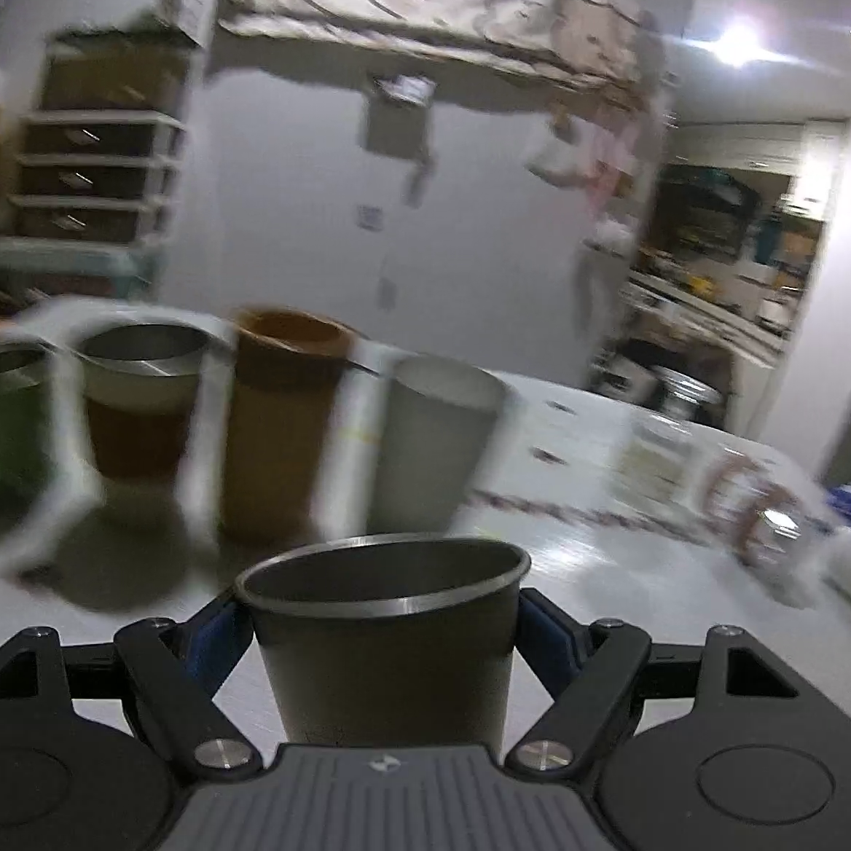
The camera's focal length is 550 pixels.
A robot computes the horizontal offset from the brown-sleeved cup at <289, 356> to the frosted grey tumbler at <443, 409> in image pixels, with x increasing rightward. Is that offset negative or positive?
positive
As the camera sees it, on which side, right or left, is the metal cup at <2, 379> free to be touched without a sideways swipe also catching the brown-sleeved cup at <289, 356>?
left
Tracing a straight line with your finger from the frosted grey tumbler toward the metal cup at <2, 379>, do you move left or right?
left
